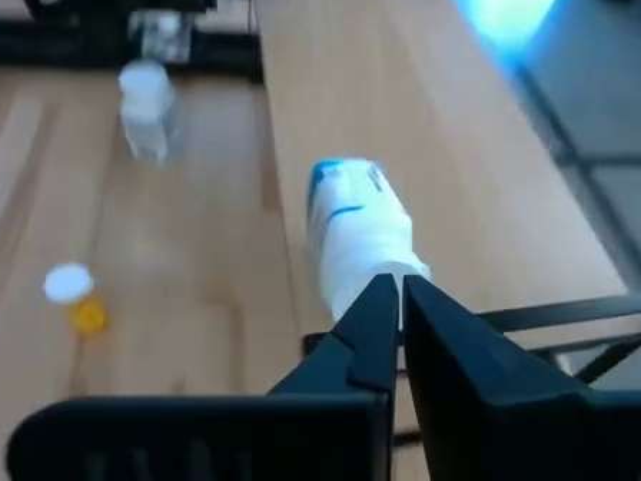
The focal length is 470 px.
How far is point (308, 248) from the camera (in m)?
0.250
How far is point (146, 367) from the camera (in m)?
0.337
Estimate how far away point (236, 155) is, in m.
0.475
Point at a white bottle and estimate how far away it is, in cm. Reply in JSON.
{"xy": [148, 93], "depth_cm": 39.6}
